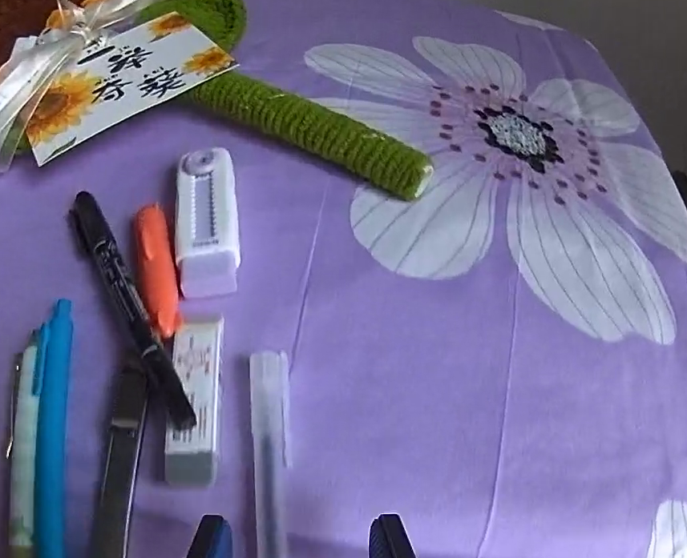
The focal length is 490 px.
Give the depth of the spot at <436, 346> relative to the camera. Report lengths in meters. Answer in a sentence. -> The distance from the camera to the spot at <436, 346> is 0.17 m.
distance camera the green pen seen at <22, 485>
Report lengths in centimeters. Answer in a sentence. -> The range from the camera to the green pen seen at <22, 485> is 12 cm.
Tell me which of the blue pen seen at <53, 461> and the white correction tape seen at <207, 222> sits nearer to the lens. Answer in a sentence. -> Of the two, the blue pen seen at <53, 461> and the white correction tape seen at <207, 222>, the one nearest the camera is the blue pen.
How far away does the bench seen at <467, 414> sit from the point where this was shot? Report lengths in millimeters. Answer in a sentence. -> Seen from the camera, the bench seen at <467, 414> lies at a depth of 157 mm.
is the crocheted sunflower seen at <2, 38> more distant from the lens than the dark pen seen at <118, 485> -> Yes
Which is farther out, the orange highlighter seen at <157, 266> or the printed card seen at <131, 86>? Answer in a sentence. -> When the orange highlighter seen at <157, 266> and the printed card seen at <131, 86> are compared by camera distance, the farther is the printed card.
